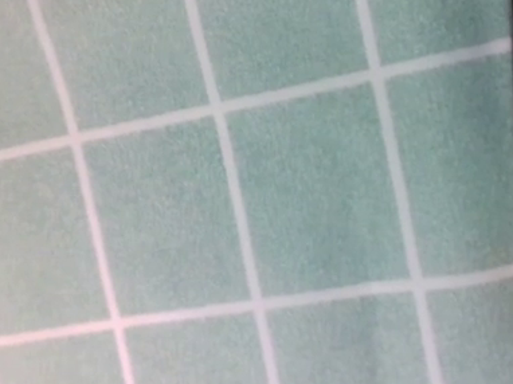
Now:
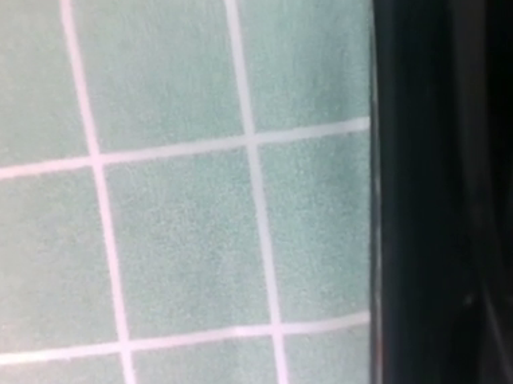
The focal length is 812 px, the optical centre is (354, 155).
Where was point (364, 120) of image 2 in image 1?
[504, 41]
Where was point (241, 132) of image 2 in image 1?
[365, 66]
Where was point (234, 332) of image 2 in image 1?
[371, 288]
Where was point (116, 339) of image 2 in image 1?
[248, 297]
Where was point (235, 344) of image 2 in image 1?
[373, 301]
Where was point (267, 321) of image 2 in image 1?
[407, 276]
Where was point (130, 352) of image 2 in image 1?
[264, 311]
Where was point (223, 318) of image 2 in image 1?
[358, 273]
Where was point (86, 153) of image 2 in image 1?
[207, 102]
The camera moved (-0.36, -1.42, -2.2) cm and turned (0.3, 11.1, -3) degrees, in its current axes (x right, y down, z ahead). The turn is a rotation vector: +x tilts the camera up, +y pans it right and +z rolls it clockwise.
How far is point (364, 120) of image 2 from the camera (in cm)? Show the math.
Match in image 1: (504, 41)
Lens distortion: small
With the camera's turn undone = (504, 41) rotated by (-0.3, -11.1, 3) degrees = (351, 51)
Parallax in y = 51 − 120 = -69 px
Pixels from centre = 51 − 155 = -104 px
Depth = (focal length × move down − pixels from centre × move ahead) / parallax = (812 × (-1.42) − (-104) × (-2.2)) / (-69) = (-1153.04 − 228.8) / (-69) = -1381.84 / (-69) = 20.0 cm
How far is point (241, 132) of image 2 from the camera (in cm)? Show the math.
Match in image 1: (365, 66)
Lens distortion: small
With the camera's turn undone = (365, 66) rotated by (-0.3, -11.1, 3) degrees = (211, 65)
Parallax in y = 65 − 132 = -67 px
Pixels from centre = 65 − 155 = -90 px
Depth = (focal length × move down − pixels from centre × move ahead) / parallax = (812 × (-1.42) − (-90) × (-2.2)) / (-67) = (-1153.04 − 198) / (-67) = -1351.04 / (-67) = 20.2 cm
